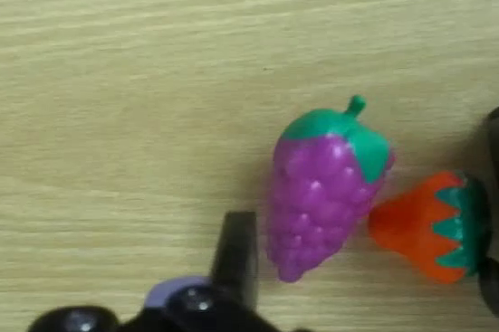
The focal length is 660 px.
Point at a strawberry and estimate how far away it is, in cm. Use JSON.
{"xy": [425, 231], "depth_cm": 25.7}
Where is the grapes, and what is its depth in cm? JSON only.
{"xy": [318, 201], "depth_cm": 24.3}
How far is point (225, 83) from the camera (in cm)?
30.0
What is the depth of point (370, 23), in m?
0.293
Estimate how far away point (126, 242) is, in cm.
30.6
